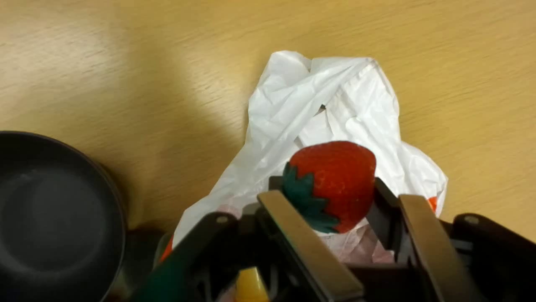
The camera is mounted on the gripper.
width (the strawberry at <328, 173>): 4.5 centimetres.
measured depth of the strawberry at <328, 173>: 14.4 centimetres.
